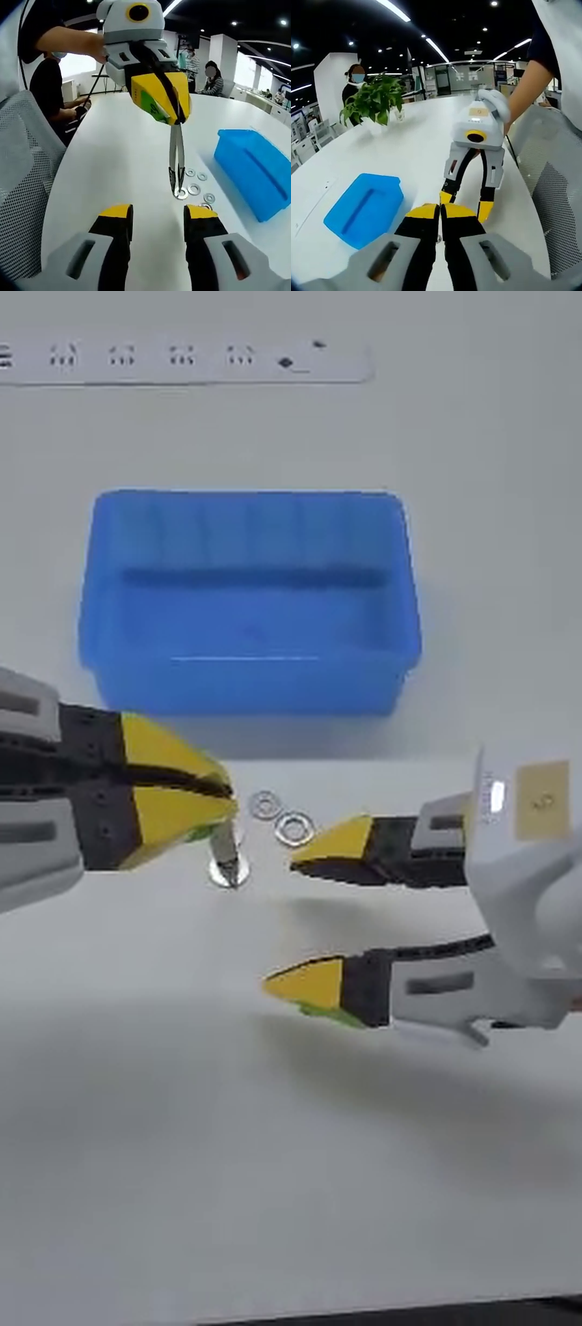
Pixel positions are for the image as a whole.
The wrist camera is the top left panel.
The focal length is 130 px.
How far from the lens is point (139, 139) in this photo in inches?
10.21

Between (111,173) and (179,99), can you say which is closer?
(179,99)

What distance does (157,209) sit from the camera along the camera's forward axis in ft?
0.442

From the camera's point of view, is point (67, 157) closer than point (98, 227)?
No

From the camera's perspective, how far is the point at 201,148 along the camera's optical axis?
0.237 m

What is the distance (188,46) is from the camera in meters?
1.362

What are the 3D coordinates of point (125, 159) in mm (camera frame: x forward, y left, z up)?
(207, 34, -23)

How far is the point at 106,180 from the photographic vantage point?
0.170 m

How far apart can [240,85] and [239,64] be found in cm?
91.0

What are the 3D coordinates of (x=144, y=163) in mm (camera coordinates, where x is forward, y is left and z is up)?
(201, 2, -28)

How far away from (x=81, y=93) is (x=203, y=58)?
4.536 m

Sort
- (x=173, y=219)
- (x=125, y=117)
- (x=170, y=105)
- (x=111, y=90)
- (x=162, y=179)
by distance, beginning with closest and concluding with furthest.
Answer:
(x=170, y=105) → (x=173, y=219) → (x=162, y=179) → (x=125, y=117) → (x=111, y=90)

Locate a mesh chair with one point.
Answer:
[1, 170]

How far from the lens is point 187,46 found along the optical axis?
1.373 metres

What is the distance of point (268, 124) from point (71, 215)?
0.772m

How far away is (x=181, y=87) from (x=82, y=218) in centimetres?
17.0

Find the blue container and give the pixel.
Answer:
[262, 170]

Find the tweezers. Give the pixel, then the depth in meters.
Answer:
(173, 148), 0.112 meters

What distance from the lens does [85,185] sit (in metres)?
0.160

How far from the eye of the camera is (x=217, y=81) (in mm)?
1650
